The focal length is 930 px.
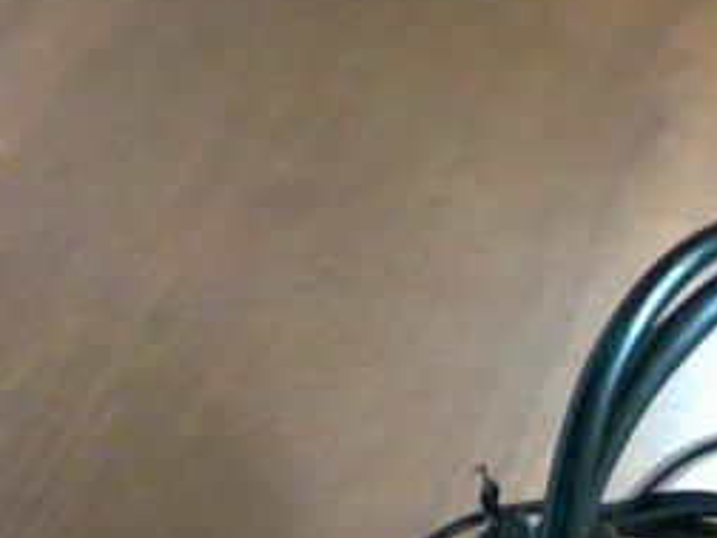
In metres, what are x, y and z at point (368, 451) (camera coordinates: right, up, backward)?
(0.006, -0.076, -0.397)

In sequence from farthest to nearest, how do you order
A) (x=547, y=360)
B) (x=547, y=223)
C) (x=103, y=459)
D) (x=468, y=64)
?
1. (x=468, y=64)
2. (x=547, y=223)
3. (x=547, y=360)
4. (x=103, y=459)

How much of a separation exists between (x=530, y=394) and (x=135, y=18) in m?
0.269

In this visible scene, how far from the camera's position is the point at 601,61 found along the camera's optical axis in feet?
1.656

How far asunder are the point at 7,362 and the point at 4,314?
0.021 m

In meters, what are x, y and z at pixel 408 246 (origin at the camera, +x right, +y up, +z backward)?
(0.025, 0.011, -0.442)

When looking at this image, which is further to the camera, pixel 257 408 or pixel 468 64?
pixel 468 64

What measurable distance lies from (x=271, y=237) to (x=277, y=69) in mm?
95

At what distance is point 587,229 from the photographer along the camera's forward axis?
453 mm

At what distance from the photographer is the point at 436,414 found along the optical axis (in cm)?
40.6

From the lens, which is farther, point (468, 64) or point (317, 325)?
point (468, 64)

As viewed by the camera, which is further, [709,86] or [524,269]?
[709,86]

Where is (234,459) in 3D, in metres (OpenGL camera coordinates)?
(-0.047, -0.076, -0.393)

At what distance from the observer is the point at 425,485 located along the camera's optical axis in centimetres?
39.1

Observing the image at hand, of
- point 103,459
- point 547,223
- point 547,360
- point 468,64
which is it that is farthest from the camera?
point 468,64

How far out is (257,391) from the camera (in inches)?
15.98

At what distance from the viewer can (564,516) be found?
85 mm

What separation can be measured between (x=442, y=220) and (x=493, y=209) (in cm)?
2.7

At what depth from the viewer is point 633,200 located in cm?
46.4

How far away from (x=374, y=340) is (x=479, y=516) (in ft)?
0.294

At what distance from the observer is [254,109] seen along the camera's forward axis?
0.469 metres

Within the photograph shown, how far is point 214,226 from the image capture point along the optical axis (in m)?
0.439

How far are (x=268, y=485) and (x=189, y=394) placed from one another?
0.050 meters
